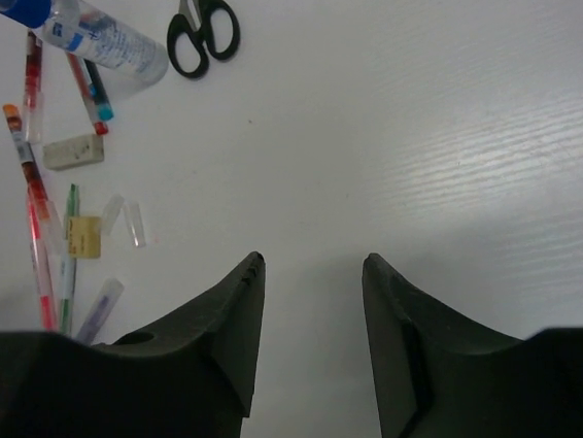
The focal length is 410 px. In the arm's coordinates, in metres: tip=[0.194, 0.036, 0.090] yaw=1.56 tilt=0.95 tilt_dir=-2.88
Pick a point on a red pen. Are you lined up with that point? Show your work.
Red pen: at (32, 102)
Where the gripper would land if it went straight down: (374, 245)
Offset right in the image ~ -0.291 m
Offset up in the image ~ 0.119 m
Image right, in the arm's axes = (cos(yaw), sin(yaw)) = (cos(1.56), sin(1.56)) = (0.011, 1.000)
Image up, in the arm's axes = (-sin(yaw), cos(yaw)) = (-1.000, 0.011)
Move = offset right * image right + offset up * image up = -0.291 * (0.011, 1.000) + 0.119 * (-1.000, 0.011) = (-0.122, -0.290) m
Target = tip + move = (0.194, 0.036) + (-0.122, -0.290) = (0.072, -0.254) m
Length of the move = sqrt((-0.122)**2 + (-0.290)**2) = 0.315 m
Lined up (within 0.02 m)? 0.315 >= 0.02, so no
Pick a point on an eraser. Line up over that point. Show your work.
Eraser: at (76, 152)
Where the gripper would land if it went straight down: (374, 245)
Offset right in the image ~ -0.229 m
Offset up in the image ~ 0.071 m
Image right, in the arm's axes = (cos(yaw), sin(yaw)) = (cos(1.56), sin(1.56)) = (0.011, 1.000)
Image up, in the arm's axes = (-sin(yaw), cos(yaw)) = (-1.000, 0.011)
Move = offset right * image right + offset up * image up = -0.229 * (0.011, 1.000) + 0.071 * (-1.000, 0.011) = (-0.074, -0.228) m
Target = tip + move = (0.194, 0.036) + (-0.074, -0.228) = (0.120, -0.192) m
Length of the move = sqrt((-0.074)**2 + (-0.228)**2) = 0.240 m
Lined up before moving (within 0.02 m)? 0.240 >= 0.02, so no
